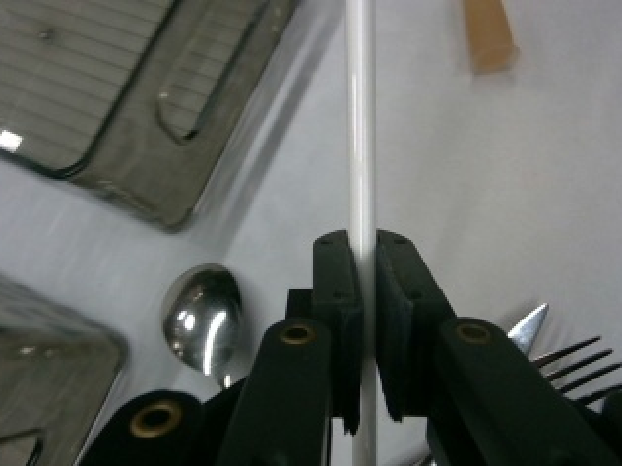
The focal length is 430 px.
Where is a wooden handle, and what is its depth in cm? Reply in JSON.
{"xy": [495, 52], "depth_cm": 19.0}
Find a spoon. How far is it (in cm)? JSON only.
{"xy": [201, 305], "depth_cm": 18.7}
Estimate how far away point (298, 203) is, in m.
0.20
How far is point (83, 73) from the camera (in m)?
0.23
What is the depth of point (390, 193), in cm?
19.4
